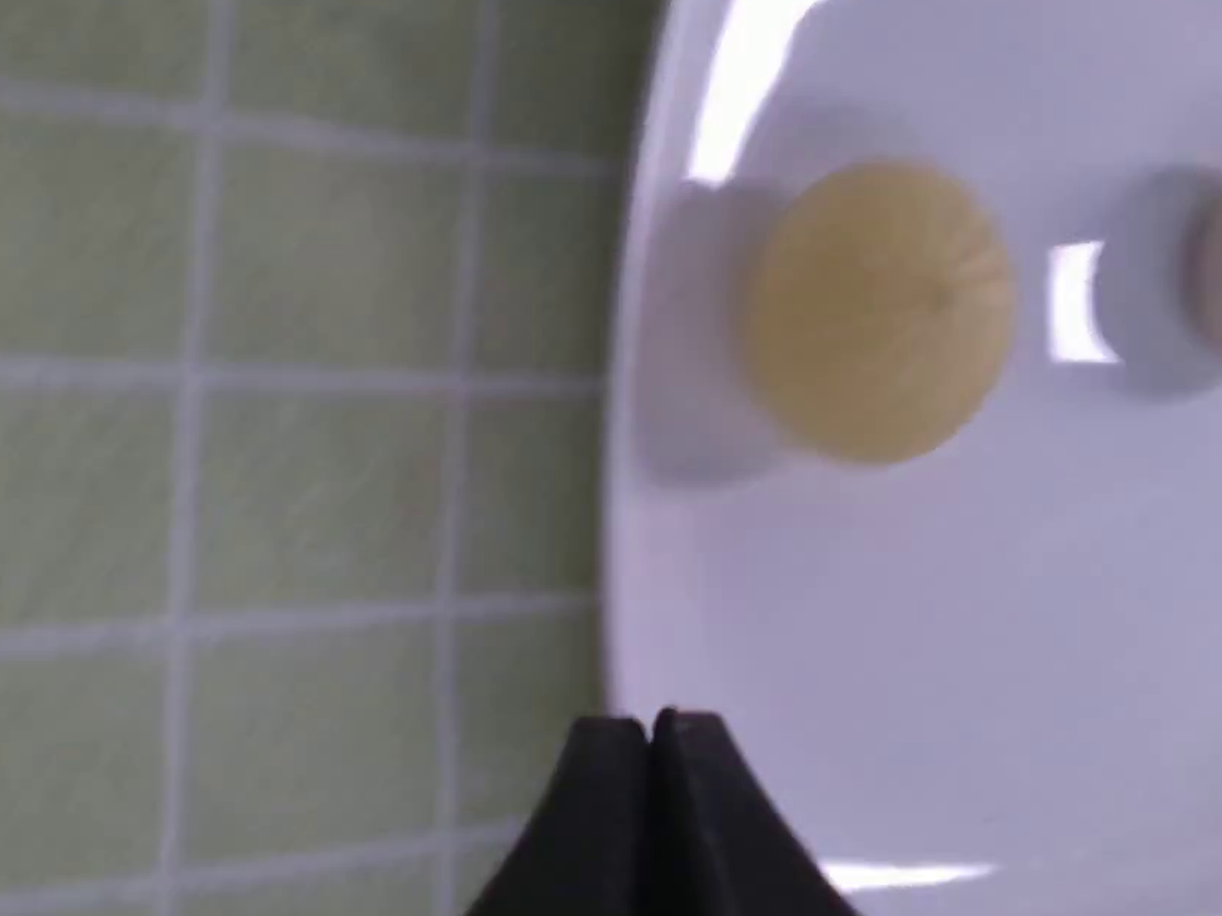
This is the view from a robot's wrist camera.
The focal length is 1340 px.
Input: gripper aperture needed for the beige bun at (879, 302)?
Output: 0.049m
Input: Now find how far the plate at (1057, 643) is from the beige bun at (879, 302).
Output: 0.111m
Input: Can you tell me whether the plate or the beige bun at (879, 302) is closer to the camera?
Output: The beige bun
